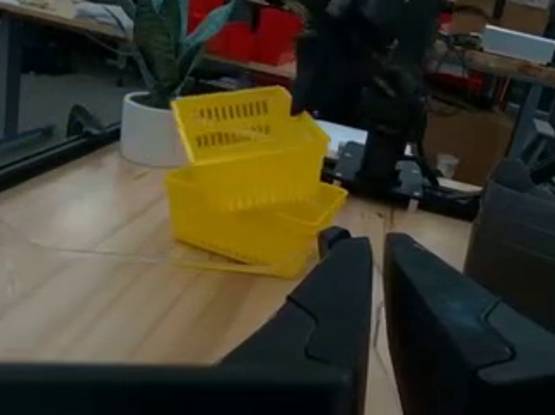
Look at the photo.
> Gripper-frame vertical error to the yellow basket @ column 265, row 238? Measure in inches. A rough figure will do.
7 down
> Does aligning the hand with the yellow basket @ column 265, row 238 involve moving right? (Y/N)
N
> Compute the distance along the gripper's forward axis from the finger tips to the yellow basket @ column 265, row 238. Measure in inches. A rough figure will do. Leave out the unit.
14
